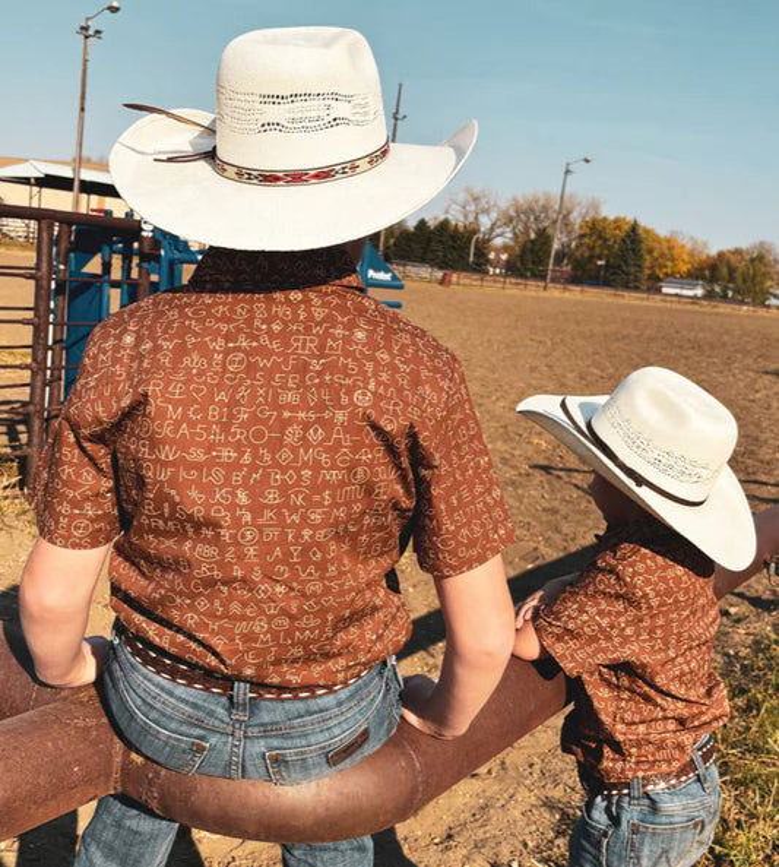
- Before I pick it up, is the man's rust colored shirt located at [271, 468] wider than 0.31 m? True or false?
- true
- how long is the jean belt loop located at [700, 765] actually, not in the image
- 0.06 m
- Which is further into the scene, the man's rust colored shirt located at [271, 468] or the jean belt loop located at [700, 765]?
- the jean belt loop
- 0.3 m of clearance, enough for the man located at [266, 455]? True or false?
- false
